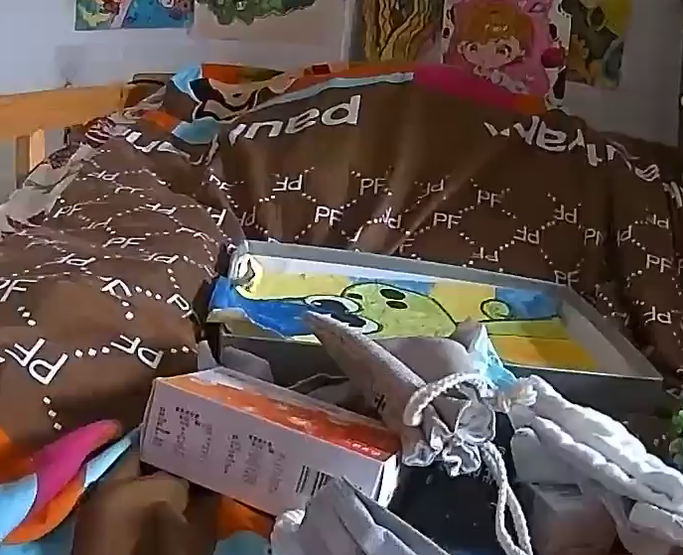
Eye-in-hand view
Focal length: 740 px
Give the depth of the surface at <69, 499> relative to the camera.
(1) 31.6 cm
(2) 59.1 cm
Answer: (1)
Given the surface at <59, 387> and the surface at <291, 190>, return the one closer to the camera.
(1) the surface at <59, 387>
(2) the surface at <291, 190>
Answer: (1)
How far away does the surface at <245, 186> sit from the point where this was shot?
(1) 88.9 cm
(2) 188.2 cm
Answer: (1)
